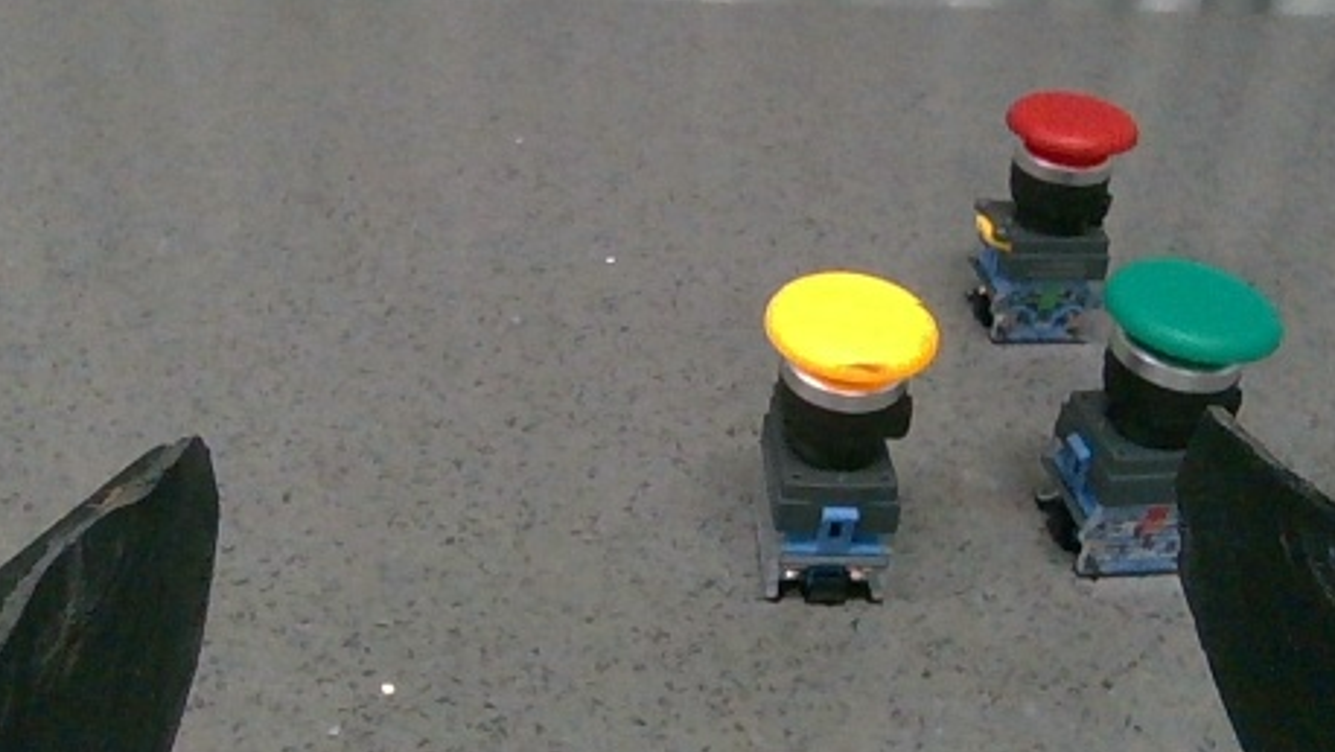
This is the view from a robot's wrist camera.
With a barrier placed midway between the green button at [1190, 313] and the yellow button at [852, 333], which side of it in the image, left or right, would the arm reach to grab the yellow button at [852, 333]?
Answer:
Left.
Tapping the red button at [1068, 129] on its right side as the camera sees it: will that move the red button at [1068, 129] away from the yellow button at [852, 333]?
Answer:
No.
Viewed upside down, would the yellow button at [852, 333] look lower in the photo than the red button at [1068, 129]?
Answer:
No.
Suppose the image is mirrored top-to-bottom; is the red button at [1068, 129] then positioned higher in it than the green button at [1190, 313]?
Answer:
No.
